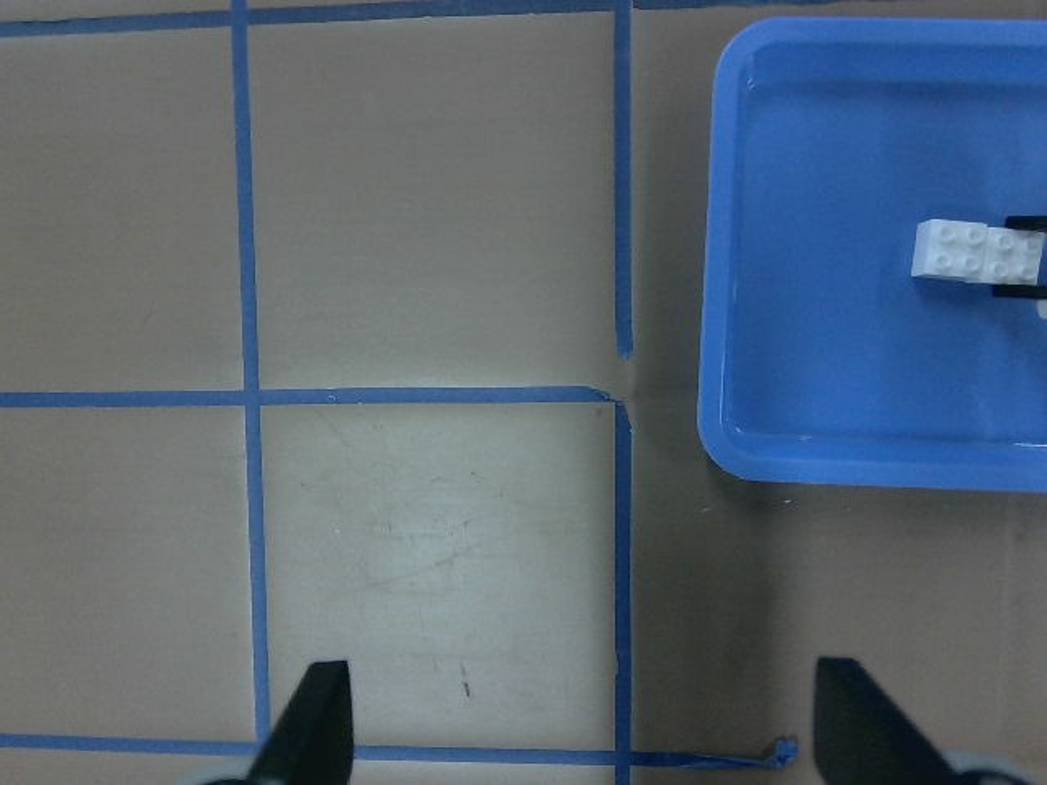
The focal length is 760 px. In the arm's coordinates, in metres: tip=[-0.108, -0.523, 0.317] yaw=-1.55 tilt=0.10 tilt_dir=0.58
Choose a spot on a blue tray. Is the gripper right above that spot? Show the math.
Blue tray: pixel (853, 372)
Spot straight below the gripper: (579, 470)
Offset right in the picture ≈ 0.170 m
Offset up in the picture ≈ 0.059 m
Picture right, in the arm's axes = (cos(yaw), sin(yaw)) = (cos(-1.55), sin(-1.55)) = (0.021, -1.000)
Picture up, in the arm's axes = (-sin(yaw), cos(yaw)) = (1.000, 0.021)
Move = offset right × picture right + offset up × picture up = 0.170 × (0.021, -1.000) + 0.059 × (1.000, 0.021) = (0.063, -0.169) m
Target = tip + move = (-0.108, -0.523) + (0.063, -0.169) = (-0.045, -0.692) m
Length of the move = √(0.063² + (-0.169)²) = 0.180 m
Lined up (within 0.02 m)? 0.180 ≥ 0.02, so no
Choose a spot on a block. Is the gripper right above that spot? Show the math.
Block: pixel (951, 246)
Spot straight below the gripper: (579, 470)
Offset right in the picture ≈ 0.219 m
Offset up in the picture ≈ 0.131 m
Picture right, in the arm's axes = (cos(yaw), sin(yaw)) = (cos(-1.55), sin(-1.55)) = (0.021, -1.000)
Picture up, in the arm's axes = (-sin(yaw), cos(yaw)) = (1.000, 0.021)
Move = offset right × picture right + offset up × picture up = 0.219 × (0.021, -1.000) + 0.131 × (1.000, 0.021) = (0.136, -0.216) m
Target = tip + move = (-0.108, -0.523) + (0.136, -0.216) = (0.028, -0.739) m
Length of the move = √(0.136² + (-0.216)²) = 0.255 m
Lined up (within 0.02 m)? 0.255 ≥ 0.02, so no
